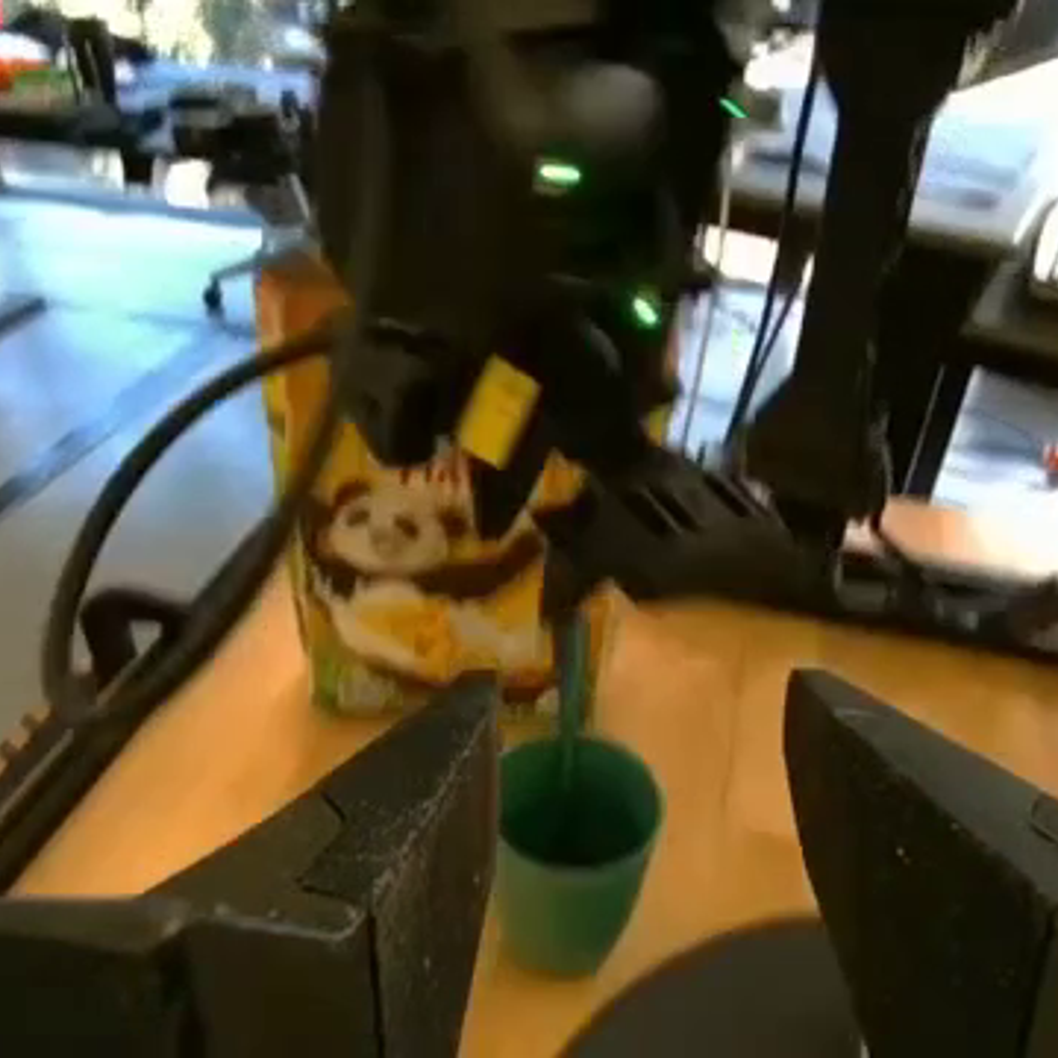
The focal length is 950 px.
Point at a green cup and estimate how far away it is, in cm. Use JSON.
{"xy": [580, 827], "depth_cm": 44.9}
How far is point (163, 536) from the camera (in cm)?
214.3
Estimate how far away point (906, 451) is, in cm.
104.6
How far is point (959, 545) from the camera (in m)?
0.724
